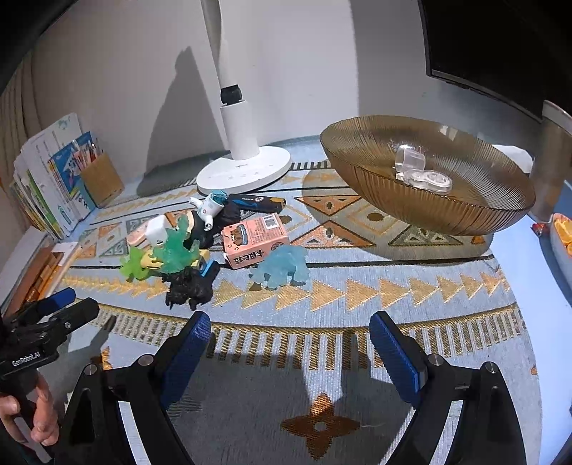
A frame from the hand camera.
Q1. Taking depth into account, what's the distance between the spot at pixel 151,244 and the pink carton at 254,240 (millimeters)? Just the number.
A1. 142

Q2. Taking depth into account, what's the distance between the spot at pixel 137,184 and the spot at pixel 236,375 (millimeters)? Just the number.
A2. 533

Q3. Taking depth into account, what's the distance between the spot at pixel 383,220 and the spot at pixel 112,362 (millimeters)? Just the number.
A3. 303

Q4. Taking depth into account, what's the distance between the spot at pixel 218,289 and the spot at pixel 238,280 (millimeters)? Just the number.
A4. 19

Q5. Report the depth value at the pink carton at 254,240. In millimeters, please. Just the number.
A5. 190

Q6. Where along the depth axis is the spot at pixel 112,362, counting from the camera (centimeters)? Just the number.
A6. 13.5

